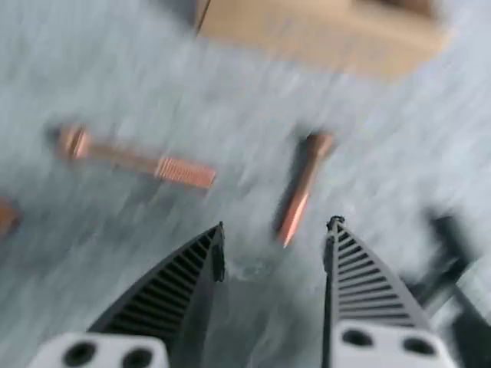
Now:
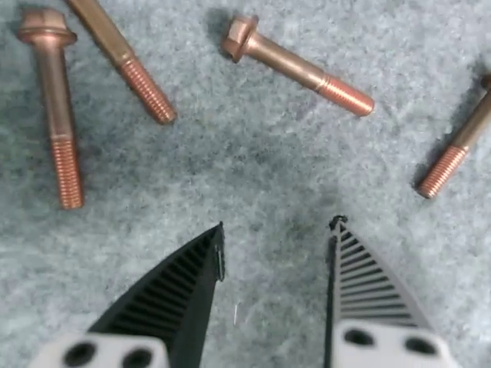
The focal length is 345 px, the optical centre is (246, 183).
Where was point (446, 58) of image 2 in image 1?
[268, 133]
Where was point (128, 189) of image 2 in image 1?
out of view
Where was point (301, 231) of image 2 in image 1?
hidden
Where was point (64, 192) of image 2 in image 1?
out of view
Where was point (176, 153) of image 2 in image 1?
[17, 258]
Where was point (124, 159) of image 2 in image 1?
out of view
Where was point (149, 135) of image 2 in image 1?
out of view
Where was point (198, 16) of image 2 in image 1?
[31, 130]
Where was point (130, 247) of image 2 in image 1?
out of view
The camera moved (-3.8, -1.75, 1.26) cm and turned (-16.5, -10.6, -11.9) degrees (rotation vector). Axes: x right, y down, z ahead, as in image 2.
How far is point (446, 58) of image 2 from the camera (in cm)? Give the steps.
Match in image 1: (268, 133)
Lens distortion: small
Corrected for the turn = (268, 133) rotated by (16.5, 10.6, 11.9) degrees = (361, 35)
Parallax in x = 361 - 446 = -85 px
Pixels from centre = 361 - 246 = 115 px
Depth = (focal length * move right - pixels from centre * move ahead) / parallax = (345 * (-3.8) - 115 * 1.26) / (-85) = (-1311 - 144.9) / (-85) = -1455.9 / (-85) = 17.1 cm
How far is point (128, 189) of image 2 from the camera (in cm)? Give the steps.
Match in image 1: out of view, so can't triangulate
Estimated depth: about 14.6 cm
